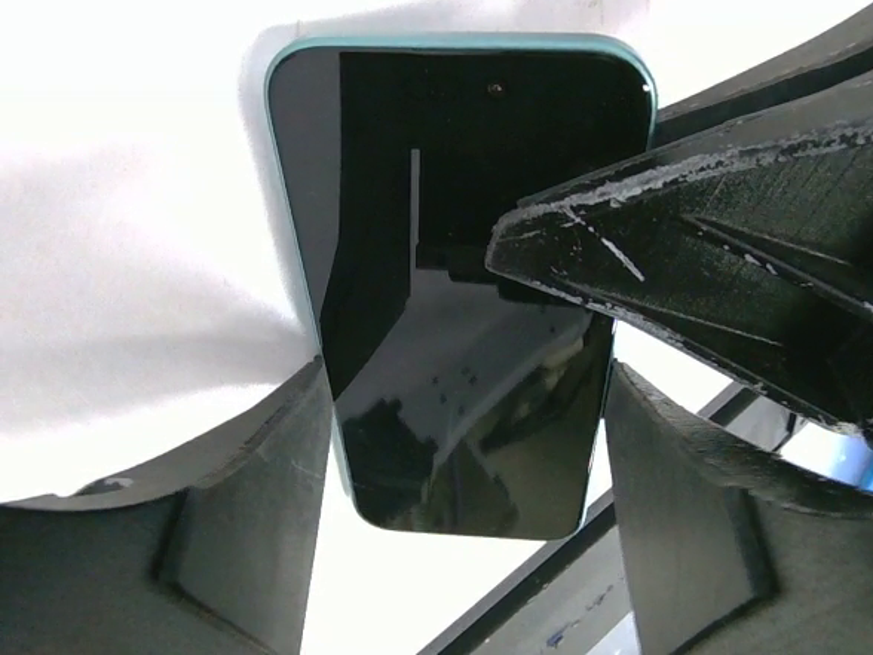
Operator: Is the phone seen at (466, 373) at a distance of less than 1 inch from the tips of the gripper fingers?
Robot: Yep
